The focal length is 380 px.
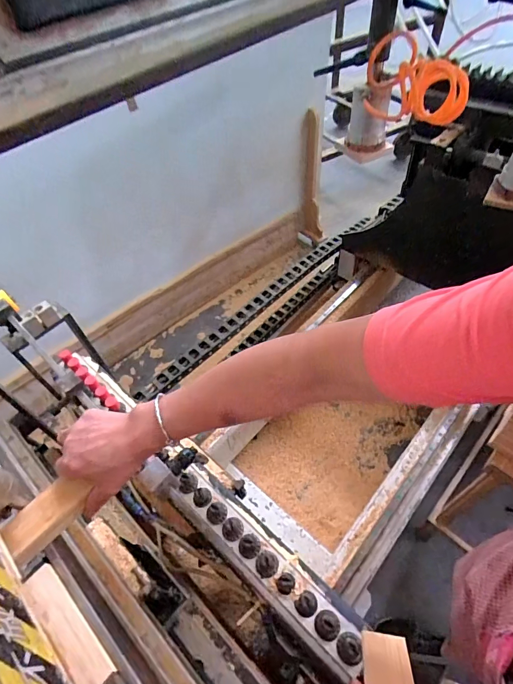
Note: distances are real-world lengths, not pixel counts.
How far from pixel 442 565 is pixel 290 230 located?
155.9 centimetres

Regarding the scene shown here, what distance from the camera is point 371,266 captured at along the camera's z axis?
1.56m

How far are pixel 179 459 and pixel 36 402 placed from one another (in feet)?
3.71

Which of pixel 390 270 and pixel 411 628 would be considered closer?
pixel 411 628

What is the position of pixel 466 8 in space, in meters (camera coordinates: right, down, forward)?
(0.453, -0.720, 0.816)

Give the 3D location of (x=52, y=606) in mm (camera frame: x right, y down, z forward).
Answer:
(-204, 264, 378)

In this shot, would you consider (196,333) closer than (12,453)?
No

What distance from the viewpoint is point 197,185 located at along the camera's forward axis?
1.36 m

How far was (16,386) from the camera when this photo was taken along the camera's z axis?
1.33 m

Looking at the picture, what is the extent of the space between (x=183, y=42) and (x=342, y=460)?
1.33m

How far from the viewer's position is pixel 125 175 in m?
1.15

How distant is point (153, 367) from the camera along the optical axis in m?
1.68

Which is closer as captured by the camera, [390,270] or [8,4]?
[8,4]

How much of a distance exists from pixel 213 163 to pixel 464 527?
1.36m

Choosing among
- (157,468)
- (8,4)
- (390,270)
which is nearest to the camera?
(8,4)

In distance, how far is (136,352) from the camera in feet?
5.39

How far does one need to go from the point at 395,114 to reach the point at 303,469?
3.578 feet

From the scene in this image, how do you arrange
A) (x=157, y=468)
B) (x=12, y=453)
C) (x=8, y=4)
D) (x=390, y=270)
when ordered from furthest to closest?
(x=390, y=270) → (x=12, y=453) → (x=157, y=468) → (x=8, y=4)

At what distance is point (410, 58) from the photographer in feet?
2.25

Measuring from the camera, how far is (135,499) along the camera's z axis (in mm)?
611

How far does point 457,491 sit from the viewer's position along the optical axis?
104.1 cm

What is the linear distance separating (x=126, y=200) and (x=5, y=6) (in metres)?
1.20

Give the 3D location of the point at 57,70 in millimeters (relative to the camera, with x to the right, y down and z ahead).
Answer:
(-94, -128, 179)
